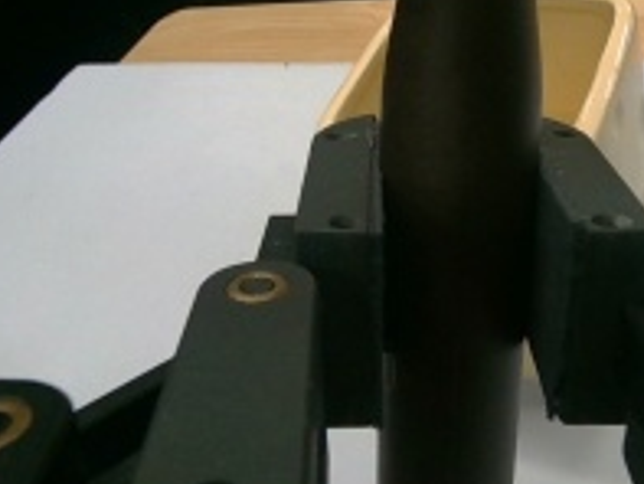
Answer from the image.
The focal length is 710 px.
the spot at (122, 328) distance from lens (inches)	13.8
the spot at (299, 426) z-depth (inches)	2.3
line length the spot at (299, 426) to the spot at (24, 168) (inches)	18.5
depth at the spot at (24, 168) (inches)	19.0
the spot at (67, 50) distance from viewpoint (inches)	50.8
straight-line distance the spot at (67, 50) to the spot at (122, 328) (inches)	42.3
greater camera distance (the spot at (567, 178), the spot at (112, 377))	spot at (112, 377)
